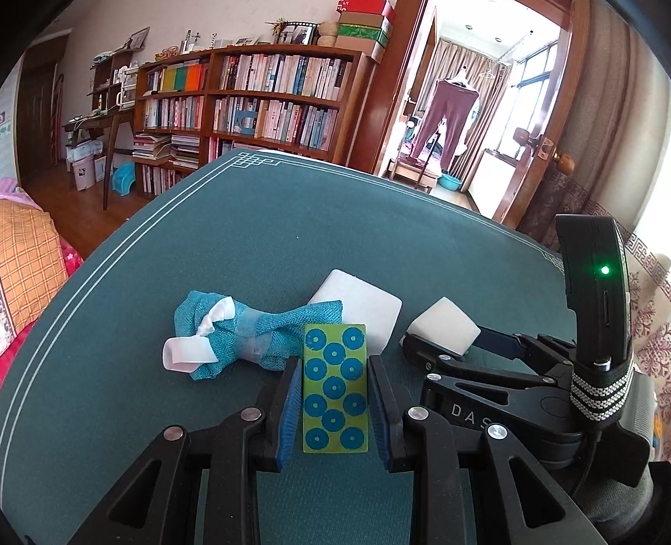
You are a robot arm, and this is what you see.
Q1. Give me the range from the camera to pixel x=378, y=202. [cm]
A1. 38.6 cm

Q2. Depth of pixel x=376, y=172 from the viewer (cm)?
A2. 138.9 cm

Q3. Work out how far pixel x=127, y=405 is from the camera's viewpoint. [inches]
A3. 4.3 in

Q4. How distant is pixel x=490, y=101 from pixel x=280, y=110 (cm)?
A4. 394.9 cm

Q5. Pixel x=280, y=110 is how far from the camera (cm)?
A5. 111.3 cm

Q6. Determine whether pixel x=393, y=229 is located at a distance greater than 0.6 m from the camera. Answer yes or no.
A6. no

